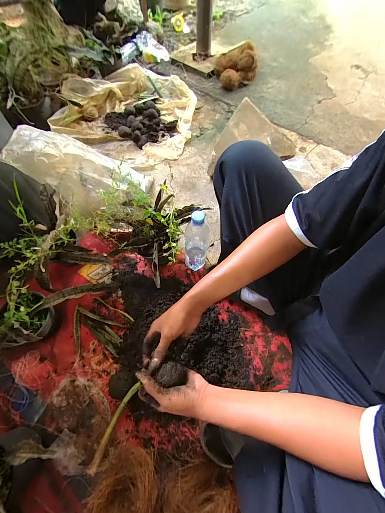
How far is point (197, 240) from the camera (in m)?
0.579
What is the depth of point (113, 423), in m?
0.320
